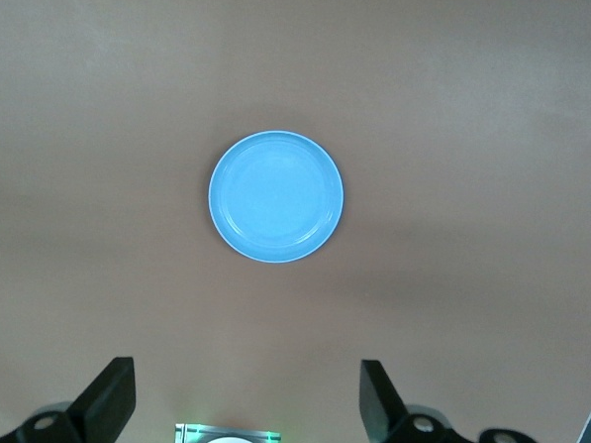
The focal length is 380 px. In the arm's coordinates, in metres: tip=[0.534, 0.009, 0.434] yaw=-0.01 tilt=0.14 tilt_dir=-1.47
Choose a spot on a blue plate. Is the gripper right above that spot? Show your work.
Blue plate: at (275, 192)
Spot straight below the gripper: (261, 196)
Error right in the picture ≈ 0.022 m
Error up in the picture ≈ 0.005 m
Picture right, in the arm's axes = (cos(yaw), sin(yaw)) = (cos(-0.01), sin(-0.01)) = (1.000, -0.010)
Picture up, in the arm's axes = (-sin(yaw), cos(yaw)) = (0.010, 1.000)
Move = error right · picture right + error up · picture up = 0.022 · (1.000, -0.010) + 0.005 · (0.010, 1.000) = (0.022, 0.005) m
New position = tip + move = (0.534, 0.009) + (0.022, 0.005) = (0.556, 0.014) m
Distance to move = √(0.022² + 0.005²) = 0.023 m
Lined up (within 0.02 m)? 0.023 ≥ 0.02, so no
